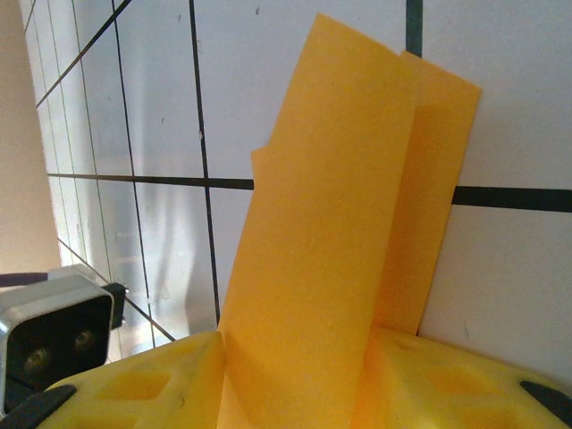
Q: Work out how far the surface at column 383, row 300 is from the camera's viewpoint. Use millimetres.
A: About 90 millimetres from the camera.
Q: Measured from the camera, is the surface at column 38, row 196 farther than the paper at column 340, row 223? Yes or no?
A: yes
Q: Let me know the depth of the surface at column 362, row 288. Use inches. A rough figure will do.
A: The depth is 3 inches.
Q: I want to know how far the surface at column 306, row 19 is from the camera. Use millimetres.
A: Its depth is about 99 millimetres.
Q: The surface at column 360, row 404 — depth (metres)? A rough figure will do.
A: 0.09 metres, roughly.
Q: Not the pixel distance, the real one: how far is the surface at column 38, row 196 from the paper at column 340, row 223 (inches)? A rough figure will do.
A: I'd say 26 inches.
